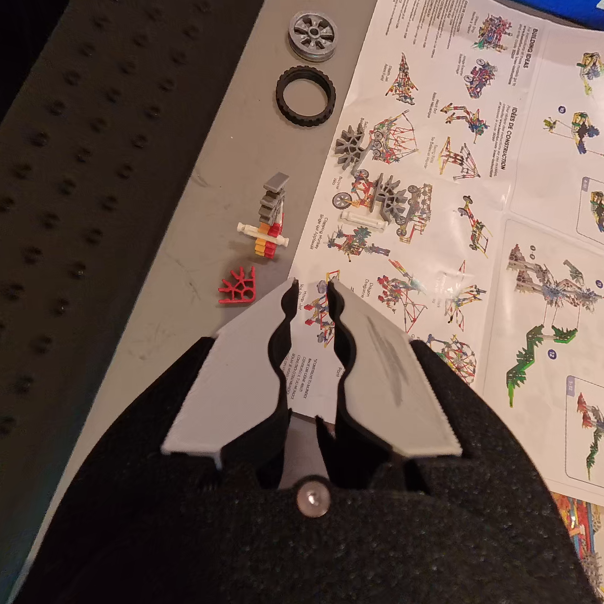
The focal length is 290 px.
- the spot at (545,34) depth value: 25.3 centimeters
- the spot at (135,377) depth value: 18.2 centimeters
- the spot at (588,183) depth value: 23.5 centimeters
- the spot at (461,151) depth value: 22.8 centimeters
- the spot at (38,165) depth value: 17.8 centimeters
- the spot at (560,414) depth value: 18.0 centimeters
